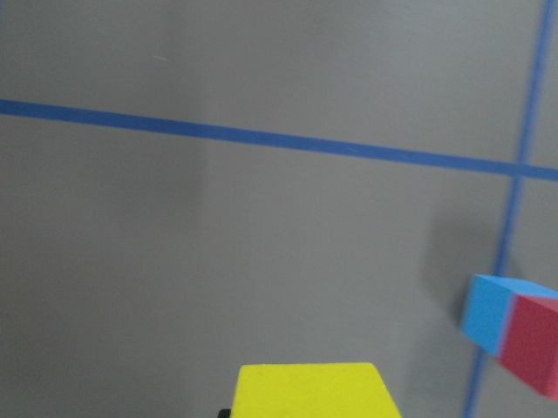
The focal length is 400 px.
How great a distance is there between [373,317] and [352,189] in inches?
4.08

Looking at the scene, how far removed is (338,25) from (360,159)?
10.0cm

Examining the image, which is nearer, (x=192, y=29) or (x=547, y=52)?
(x=192, y=29)

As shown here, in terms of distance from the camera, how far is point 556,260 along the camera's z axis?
334 millimetres

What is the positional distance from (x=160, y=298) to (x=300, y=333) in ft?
0.363

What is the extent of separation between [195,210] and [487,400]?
28.8cm

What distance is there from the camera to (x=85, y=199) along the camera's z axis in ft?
0.956

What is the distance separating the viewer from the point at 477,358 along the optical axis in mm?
333

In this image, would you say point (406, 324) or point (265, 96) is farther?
point (406, 324)

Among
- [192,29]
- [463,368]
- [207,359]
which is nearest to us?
[192,29]

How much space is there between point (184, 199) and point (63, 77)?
118 mm

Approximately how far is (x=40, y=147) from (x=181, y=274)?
5.28 inches

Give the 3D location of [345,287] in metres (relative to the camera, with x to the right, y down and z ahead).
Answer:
(0.052, 0.061, 0.318)

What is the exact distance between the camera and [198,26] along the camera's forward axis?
288 millimetres

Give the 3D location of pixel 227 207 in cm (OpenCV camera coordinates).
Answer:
(-3.8, -0.2, 30.3)

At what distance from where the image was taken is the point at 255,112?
0.979 ft

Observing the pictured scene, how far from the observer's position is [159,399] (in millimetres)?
310

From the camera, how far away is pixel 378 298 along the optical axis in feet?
1.052

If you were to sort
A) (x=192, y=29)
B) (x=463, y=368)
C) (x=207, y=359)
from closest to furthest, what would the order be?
(x=192, y=29), (x=207, y=359), (x=463, y=368)

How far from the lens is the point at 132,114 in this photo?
0.948ft

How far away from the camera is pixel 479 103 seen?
31.6 centimetres

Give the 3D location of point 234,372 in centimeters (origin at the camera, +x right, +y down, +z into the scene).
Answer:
(-3.4, 12.6, 31.4)
